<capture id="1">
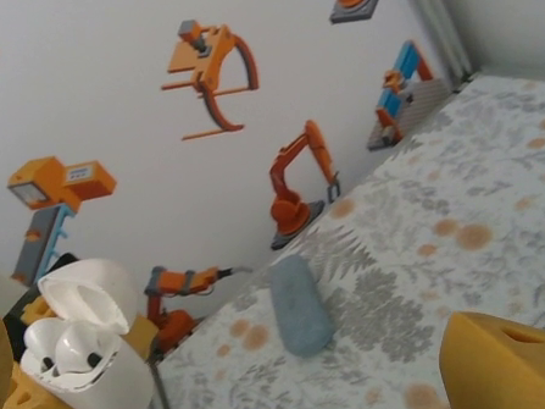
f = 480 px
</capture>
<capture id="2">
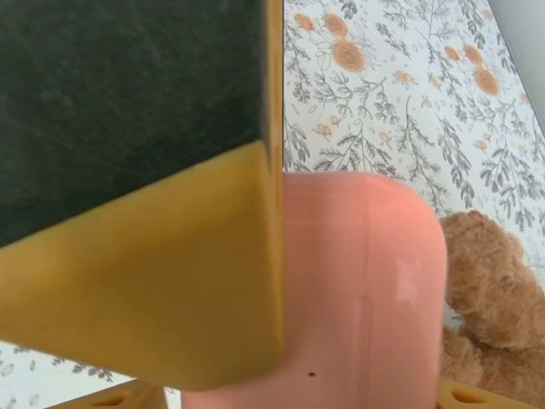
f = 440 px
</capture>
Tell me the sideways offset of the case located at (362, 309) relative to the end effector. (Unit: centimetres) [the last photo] Right 1.1 cm.
